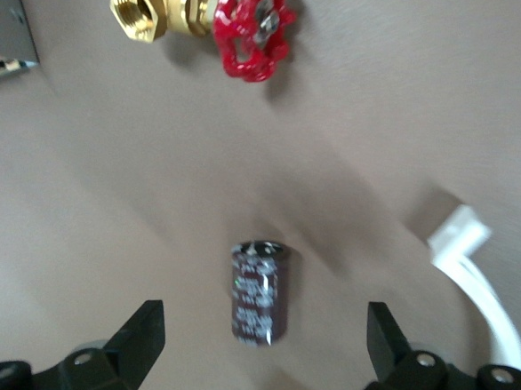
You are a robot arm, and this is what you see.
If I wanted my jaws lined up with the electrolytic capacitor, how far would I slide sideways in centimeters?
0.3 to the left
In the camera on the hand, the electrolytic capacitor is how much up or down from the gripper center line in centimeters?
1.4 up
